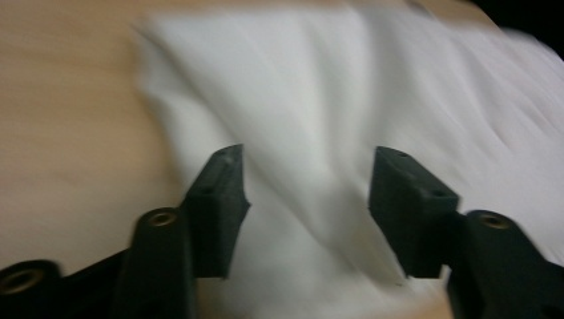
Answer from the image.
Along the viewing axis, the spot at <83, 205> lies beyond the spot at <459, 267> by 5.6 centimetres.
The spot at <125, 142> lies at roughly 14.8 centimetres from the camera.
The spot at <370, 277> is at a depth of 14.9 centimetres.
